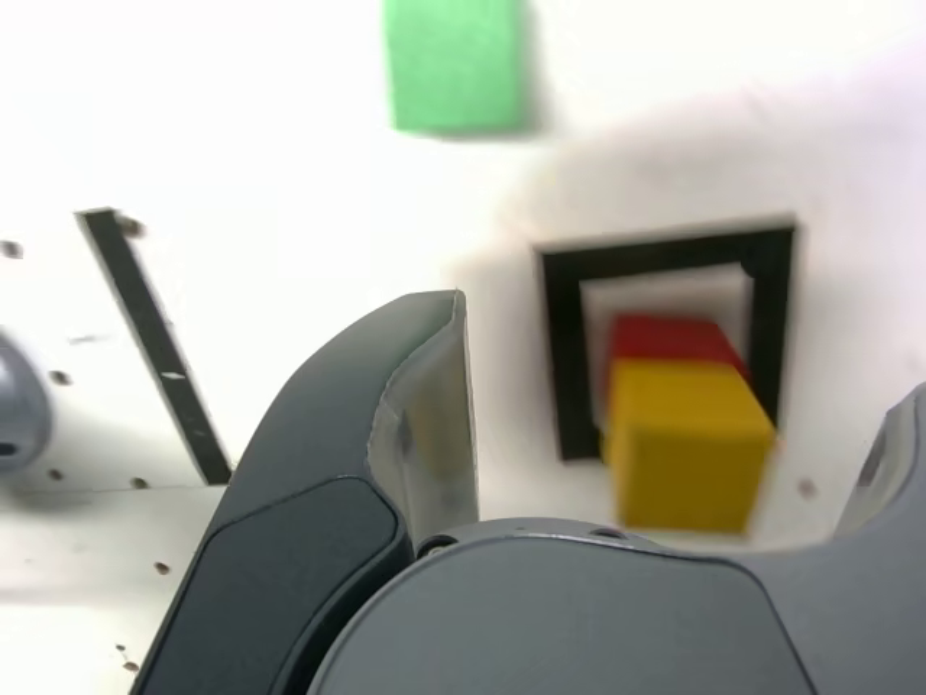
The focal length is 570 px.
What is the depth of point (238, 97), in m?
0.210
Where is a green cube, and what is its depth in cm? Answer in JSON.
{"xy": [453, 62], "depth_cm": 16.0}
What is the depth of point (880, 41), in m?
0.179
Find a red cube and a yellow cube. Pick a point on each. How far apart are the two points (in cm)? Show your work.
Red cube: at (670, 340), depth ≈ 21.0 cm
Yellow cube: at (685, 445), depth ≈ 16.5 cm
Gap in the image plane ≈ 3.4 cm
Depth gap = 21.0 − 16.5 = 4.5 cm
Distance = √(gap in the image plane² + depth gap²) = √(3.4² + 4.5²) = 5.6 cm
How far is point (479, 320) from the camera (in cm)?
24.0
